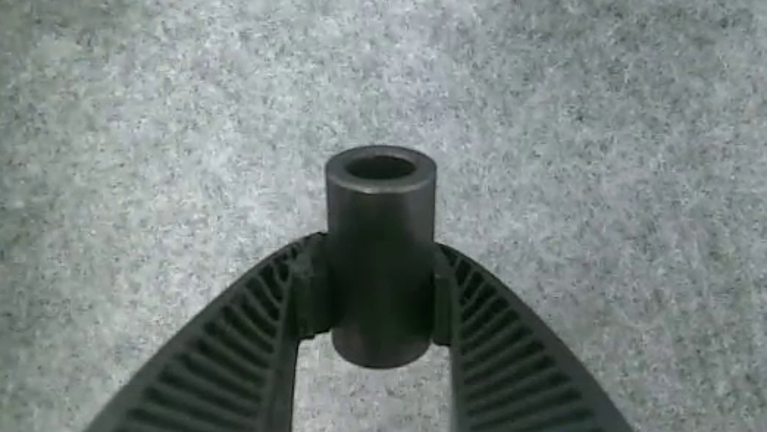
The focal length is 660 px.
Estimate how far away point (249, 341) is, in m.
0.101
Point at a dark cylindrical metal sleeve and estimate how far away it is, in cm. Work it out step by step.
Position in the image: (387, 297)
Endpoints: (381, 146), (381, 368)
Size in pixels = 368 − 146 = 222 px
Real size ≈ 4.3 cm
Depth = focal length × real size ÷ size in pixels = 660 × 4.3 ÷ 222 = 12.8 cm
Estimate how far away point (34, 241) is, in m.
0.254
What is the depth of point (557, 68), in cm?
23.4
